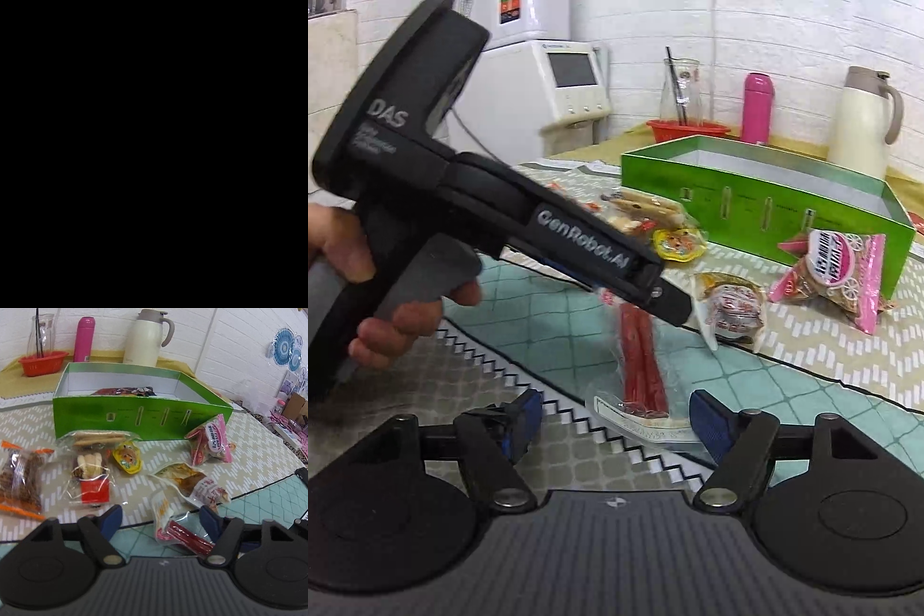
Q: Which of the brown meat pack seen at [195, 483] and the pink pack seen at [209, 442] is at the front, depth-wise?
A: brown meat pack
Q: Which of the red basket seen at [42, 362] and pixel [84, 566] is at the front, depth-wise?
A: pixel [84, 566]
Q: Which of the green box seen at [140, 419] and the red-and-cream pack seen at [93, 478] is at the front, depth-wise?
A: red-and-cream pack
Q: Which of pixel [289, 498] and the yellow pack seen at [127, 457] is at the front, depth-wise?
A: yellow pack seen at [127, 457]
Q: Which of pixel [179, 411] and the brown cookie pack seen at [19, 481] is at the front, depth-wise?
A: brown cookie pack seen at [19, 481]
